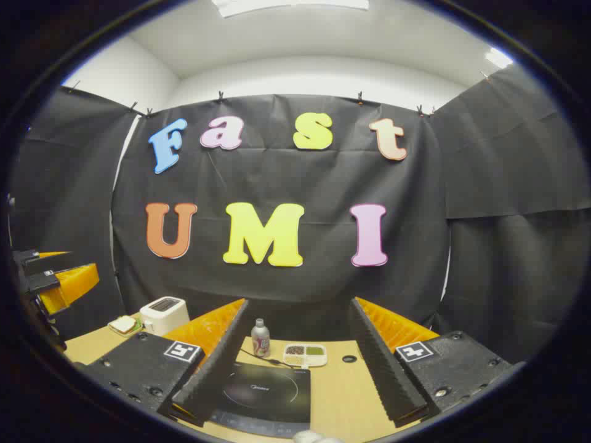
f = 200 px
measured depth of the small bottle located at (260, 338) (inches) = 21.3
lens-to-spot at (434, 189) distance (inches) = 31.8
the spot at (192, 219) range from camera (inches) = 34.0
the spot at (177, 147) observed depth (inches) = 36.7
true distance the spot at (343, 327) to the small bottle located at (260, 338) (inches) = 16.4
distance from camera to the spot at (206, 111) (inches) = 38.1
